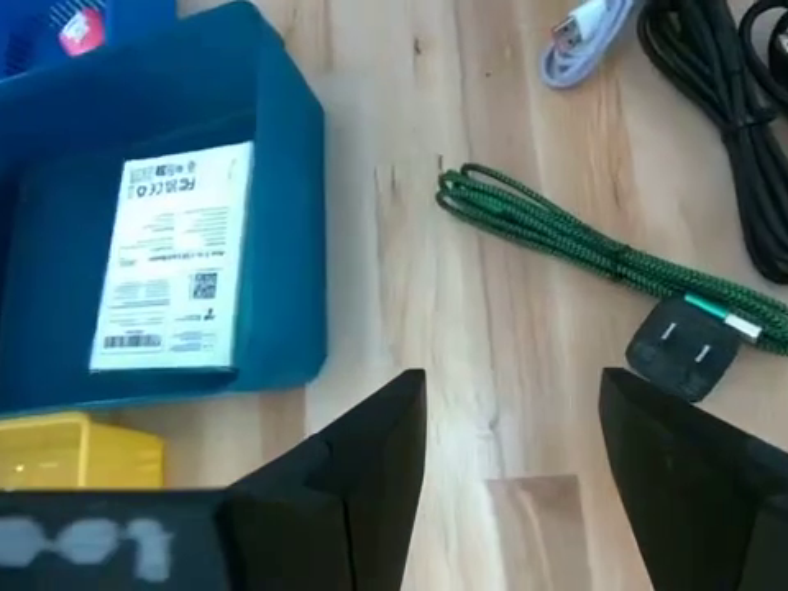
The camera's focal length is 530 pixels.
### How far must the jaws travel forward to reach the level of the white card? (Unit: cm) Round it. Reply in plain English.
Something like 16 cm.

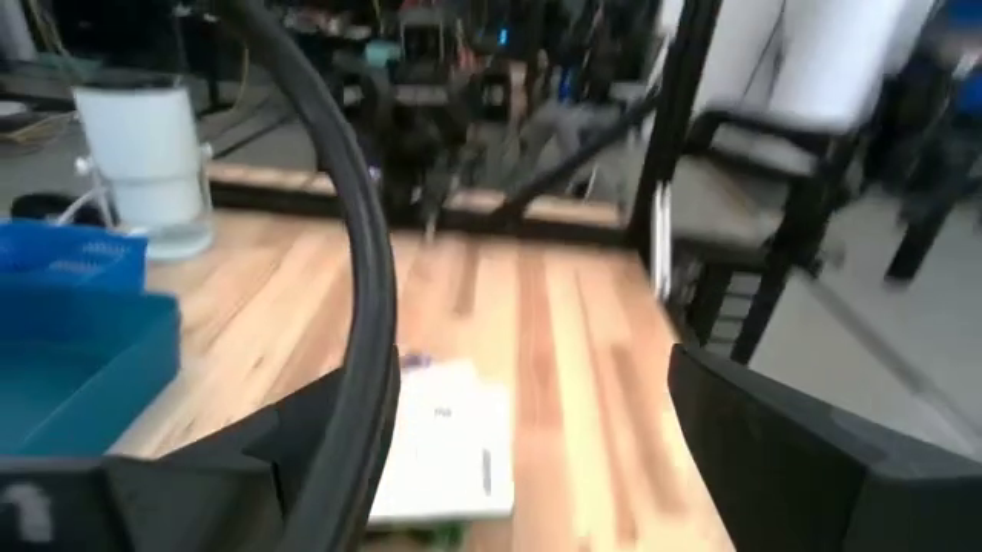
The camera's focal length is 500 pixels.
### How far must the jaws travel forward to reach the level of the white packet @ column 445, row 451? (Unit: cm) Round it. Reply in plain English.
Something like 15 cm.

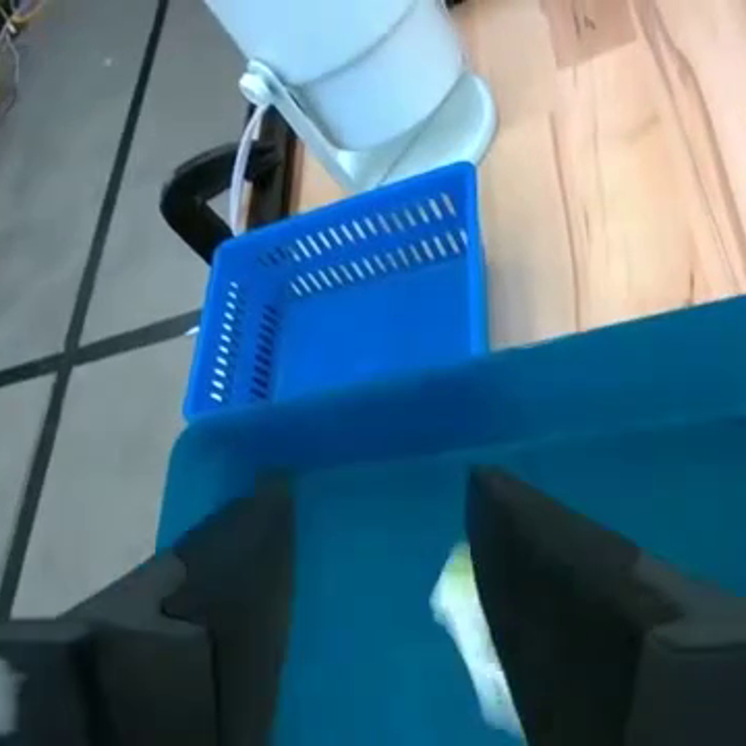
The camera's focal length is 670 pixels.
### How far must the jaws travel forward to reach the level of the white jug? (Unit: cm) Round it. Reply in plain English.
Something like 26 cm.

